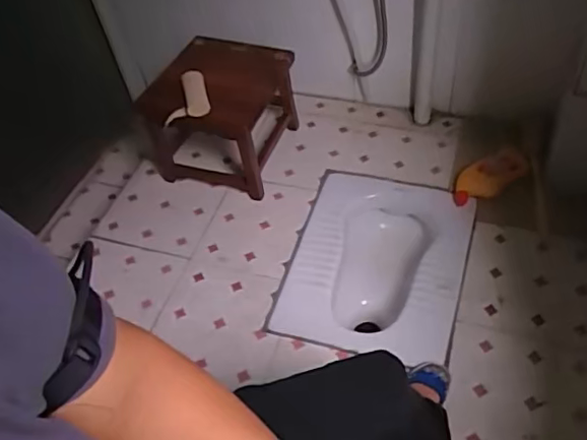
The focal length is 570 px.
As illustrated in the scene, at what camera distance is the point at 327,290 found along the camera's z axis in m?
1.383

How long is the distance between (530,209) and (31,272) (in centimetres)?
136.4

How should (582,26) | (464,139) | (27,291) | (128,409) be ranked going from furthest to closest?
1. (464,139)
2. (582,26)
3. (128,409)
4. (27,291)

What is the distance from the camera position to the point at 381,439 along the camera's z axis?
0.741 m

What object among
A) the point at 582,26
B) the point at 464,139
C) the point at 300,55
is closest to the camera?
the point at 582,26

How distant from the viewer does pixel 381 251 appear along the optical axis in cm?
154.0

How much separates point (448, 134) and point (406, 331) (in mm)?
623

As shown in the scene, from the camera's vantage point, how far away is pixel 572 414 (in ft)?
3.774

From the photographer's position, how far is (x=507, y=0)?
1.278 m

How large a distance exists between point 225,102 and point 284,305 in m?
0.533

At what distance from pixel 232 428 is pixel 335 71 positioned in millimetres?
1448

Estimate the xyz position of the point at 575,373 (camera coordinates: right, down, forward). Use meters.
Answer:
(0.593, 0.322, 1.184)

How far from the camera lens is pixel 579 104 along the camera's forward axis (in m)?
1.291

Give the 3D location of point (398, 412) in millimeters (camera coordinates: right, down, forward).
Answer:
(139, 253, 757)

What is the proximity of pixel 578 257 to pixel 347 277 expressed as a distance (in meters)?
0.577

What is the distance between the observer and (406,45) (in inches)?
60.08

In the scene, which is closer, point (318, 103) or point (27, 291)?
point (27, 291)

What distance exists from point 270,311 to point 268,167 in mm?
437

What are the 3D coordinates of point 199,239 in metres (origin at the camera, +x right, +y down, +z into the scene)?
(-0.243, 0.049, 1.497)

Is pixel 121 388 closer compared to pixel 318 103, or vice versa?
pixel 121 388

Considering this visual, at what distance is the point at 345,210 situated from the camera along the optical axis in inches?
60.64

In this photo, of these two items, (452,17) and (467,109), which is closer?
(452,17)

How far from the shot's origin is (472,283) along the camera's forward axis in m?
1.342
